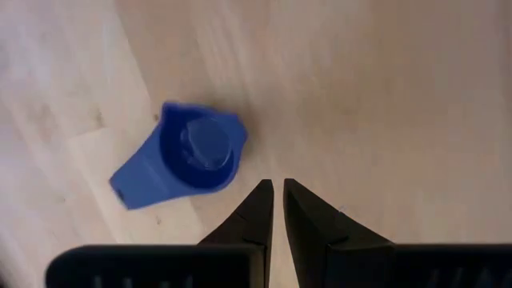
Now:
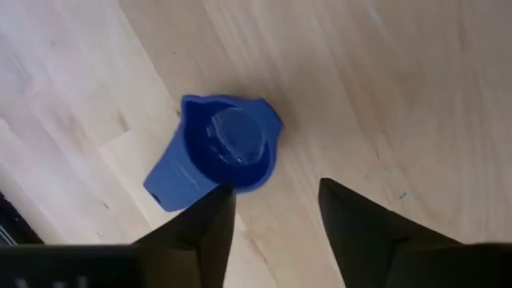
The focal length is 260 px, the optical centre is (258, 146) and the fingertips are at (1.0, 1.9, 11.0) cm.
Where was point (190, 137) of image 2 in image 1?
[164, 139]
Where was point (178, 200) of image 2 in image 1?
[142, 198]
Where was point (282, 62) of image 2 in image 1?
[253, 86]
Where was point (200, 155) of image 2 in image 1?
[171, 157]
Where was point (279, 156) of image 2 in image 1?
[241, 164]
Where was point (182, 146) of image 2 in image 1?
[156, 147]
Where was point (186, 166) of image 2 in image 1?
[155, 166]
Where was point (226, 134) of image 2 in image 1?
[196, 141]
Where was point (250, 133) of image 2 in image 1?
[218, 142]
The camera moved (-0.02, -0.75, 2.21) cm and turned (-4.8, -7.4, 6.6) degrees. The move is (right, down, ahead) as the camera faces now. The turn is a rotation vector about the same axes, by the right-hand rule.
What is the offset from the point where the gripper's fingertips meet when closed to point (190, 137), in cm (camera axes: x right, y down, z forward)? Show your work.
Match in image 1: (164, 139)
Lens distortion: small
Corrected for the turn = (164, 139) rotated by (4.8, 7.4, -6.6) degrees = (199, 126)
Disparity in y = 126 - 137 = -11 px
Pixels from centre = 126 - 146 = -20 px
Depth = (focal length * move down - pixels from centre * move ahead) / disparity = (260 * (-0.75) - (-20) * 2.21) / (-11) = (-195 - (-44.2)) / (-11) = -150.8 / (-11) = 13.7 cm
Right of the camera = (x - centre x) * depth / focal length = (190 - 258) * 13.7 / 260 = -3.6 cm
Down from the camera = (y - centre y) * depth / focal length = (137 - 146) * 13.7 / 260 = -0.5 cm
Offset = (right, down, depth) - fingertips = (-3.6, -0.5, 13.7) - (1.0, 1.9, 11.0) = (-4.6, -2.4, 2.7) cm
Would the fingertips close on that exact spot? no
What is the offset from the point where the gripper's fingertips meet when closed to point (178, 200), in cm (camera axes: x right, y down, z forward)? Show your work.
Match in image 1: (142, 198)
Lens distortion: small
Corrected for the turn = (142, 198) rotated by (4.8, 7.4, -6.6) degrees = (187, 184)
Disparity in y = 184 - 200 = -16 px
Pixels from centre = 184 - 146 = 38 px
Depth = (focal length * move down - pixels from centre * move ahead) / disparity = (260 * (-0.75) - 38 * 2.21) / (-16) = (-195 - 83.98) / (-16) = -278.98 / (-16) = 17.4 cm
Right of the camera = (x - centre x) * depth / focal length = (178 - 258) * 17.4 / 260 = -5.4 cm
Down from the camera = (y - centre y) * depth / focal length = (200 - 146) * 17.4 / 260 = 3.6 cm
Offset = (right, down, depth) - fingertips = (-5.4, 3.6, 17.4) - (1.0, 1.9, 11.0) = (-6.4, 1.7, 6.4) cm
Would the fingertips close on that exact spot? no
